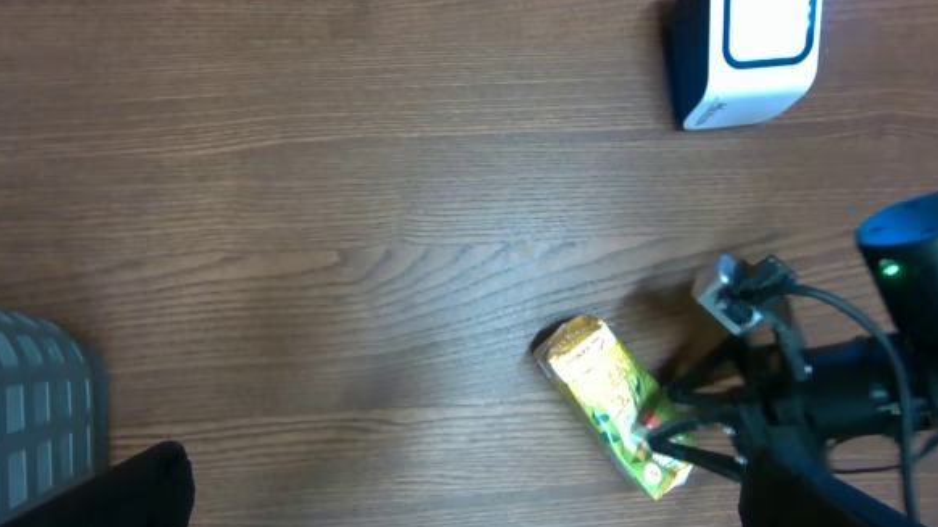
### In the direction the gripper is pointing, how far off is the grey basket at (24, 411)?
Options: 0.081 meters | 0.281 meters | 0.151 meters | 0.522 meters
0.151 meters

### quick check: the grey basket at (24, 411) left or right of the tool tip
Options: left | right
left

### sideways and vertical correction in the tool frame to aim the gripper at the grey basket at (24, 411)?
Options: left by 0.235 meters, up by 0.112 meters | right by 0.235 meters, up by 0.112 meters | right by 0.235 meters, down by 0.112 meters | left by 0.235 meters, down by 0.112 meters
left by 0.235 meters, down by 0.112 meters

